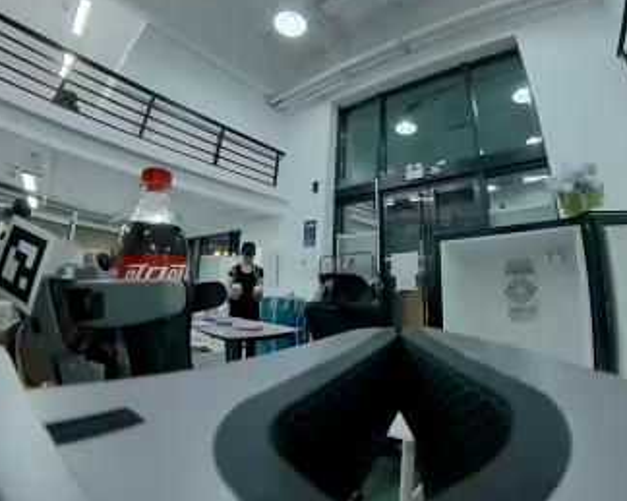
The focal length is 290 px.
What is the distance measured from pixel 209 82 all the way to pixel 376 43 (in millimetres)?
3018

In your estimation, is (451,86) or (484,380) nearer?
(484,380)

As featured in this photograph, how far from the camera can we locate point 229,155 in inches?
198.85

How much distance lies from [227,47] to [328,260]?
427.1 cm

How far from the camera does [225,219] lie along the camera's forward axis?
5947 millimetres

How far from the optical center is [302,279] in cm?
514.7

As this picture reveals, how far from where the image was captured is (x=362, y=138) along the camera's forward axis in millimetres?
4964

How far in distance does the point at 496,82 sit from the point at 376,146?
226.7 centimetres

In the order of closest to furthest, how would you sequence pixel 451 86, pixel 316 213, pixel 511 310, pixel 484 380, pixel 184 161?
1. pixel 484 380
2. pixel 511 310
3. pixel 451 86
4. pixel 184 161
5. pixel 316 213

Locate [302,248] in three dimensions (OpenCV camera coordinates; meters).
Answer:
(-0.187, -0.031, 5.213)

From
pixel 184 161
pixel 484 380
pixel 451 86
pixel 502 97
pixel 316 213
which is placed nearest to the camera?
pixel 484 380

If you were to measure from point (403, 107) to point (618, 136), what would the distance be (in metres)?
3.37

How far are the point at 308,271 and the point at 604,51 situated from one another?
5.51 m

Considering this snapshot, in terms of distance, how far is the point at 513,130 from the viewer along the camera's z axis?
3.05 meters

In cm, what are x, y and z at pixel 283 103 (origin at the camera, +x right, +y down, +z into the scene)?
(-73.5, -294.5, 562.9)

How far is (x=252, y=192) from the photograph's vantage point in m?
5.33

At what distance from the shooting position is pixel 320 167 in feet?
16.69

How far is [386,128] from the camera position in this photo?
15.229 ft

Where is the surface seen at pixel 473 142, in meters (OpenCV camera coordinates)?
(2.217, -1.503, 3.495)

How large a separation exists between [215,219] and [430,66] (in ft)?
16.02

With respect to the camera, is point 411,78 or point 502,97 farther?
point 411,78

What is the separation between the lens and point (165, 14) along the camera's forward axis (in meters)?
3.97

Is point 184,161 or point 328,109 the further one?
point 328,109
